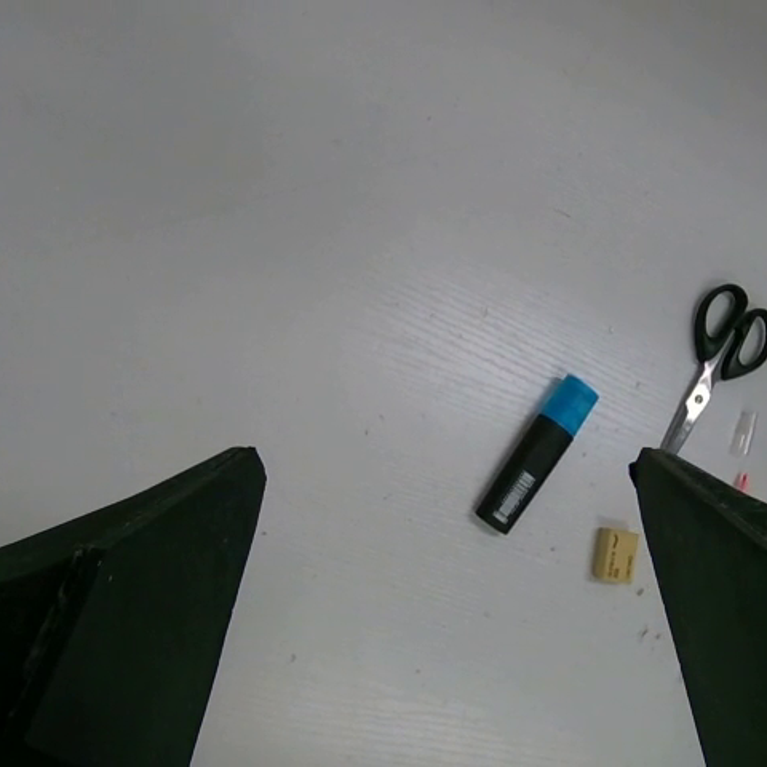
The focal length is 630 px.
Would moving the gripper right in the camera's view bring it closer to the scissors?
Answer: yes
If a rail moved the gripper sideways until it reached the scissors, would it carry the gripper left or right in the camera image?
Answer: right
